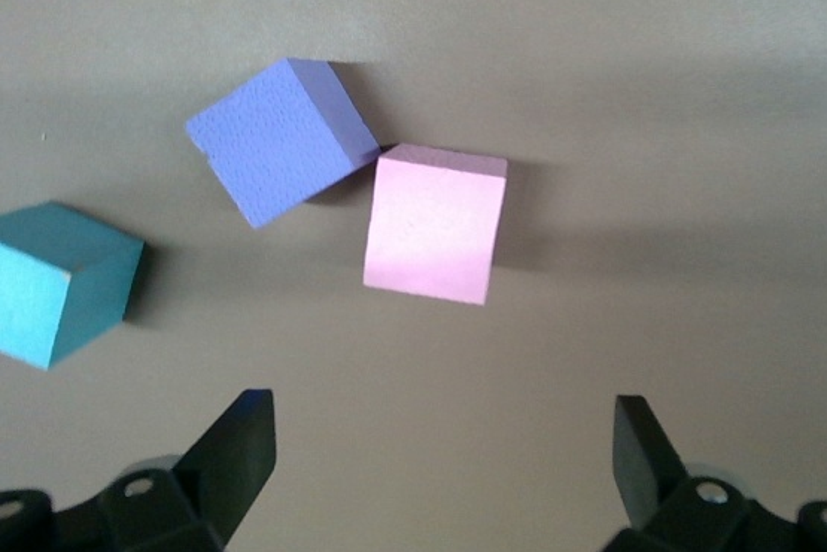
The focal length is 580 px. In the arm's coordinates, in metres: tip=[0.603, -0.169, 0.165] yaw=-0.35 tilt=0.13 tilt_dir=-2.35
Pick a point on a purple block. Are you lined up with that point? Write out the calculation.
Purple block: at (283, 142)
Going straight down, the gripper lands at: (473, 286)
Error right in the picture ≈ -0.085 m
Error up in the picture ≈ 0.070 m
Picture right, in the arm's axes = (cos(yaw), sin(yaw)) = (cos(-0.35), sin(-0.35)) = (0.939, -0.343)
Picture up, in the arm's axes = (-sin(yaw), cos(yaw)) = (0.343, 0.939)
Move = error right × picture right + error up × picture up = -0.085 × (0.939, -0.343) + 0.070 × (0.343, 0.939) = (-0.056, 0.095) m
New position = tip + move = (0.603, -0.169) + (-0.056, 0.095) = (0.547, -0.074) m
Distance to move = √((-0.056)² + 0.095²) = 0.110 m
Lined up (within 0.02 m)? 0.110 ≥ 0.02, so no
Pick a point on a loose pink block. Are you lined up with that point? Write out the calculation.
Loose pink block: at (432, 224)
Going straight down, the gripper lands at: (473, 286)
Error right in the picture ≈ -0.018 m
Error up in the picture ≈ 0.031 m
Picture right, in the arm's axes = (cos(yaw), sin(yaw)) = (cos(-0.35), sin(-0.35)) = (0.939, -0.343)
Picture up, in the arm's axes = (-sin(yaw), cos(yaw)) = (0.343, 0.939)
Move = error right × picture right + error up × picture up = -0.018 × (0.939, -0.343) + 0.031 × (0.343, 0.939) = (-0.006, 0.035) m
New position = tip + move = (0.603, -0.169) + (-0.006, 0.035) = (0.597, -0.134) m
Distance to move = √((-0.006)² + 0.035²) = 0.036 m
Lined up (within 0.02 m)? 0.036 ≥ 0.02, so no
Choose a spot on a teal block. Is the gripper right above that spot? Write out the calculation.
Teal block: at (60, 282)
Going straight down, the gripper lands at: (473, 286)
Error right in the picture ≈ -0.211 m
Error up in the picture ≈ 0.000 m
Picture right, in the arm's axes = (cos(yaw), sin(yaw)) = (cos(-0.35), sin(-0.35)) = (0.939, -0.343)
Picture up, in the arm's axes = (-sin(yaw), cos(yaw)) = (0.343, 0.939)
Move = error right × picture right + error up × picture up = -0.211 × (0.939, -0.343) + 0.000 × (0.343, 0.939) = (-0.198, 0.072) m
New position = tip + move = (0.603, -0.169) + (-0.198, 0.072) = (0.405, -0.097) m
Distance to move = √((-0.198)² + 0.072²) = 0.211 m
Lined up (within 0.02 m)? 0.211 ≥ 0.02, so no
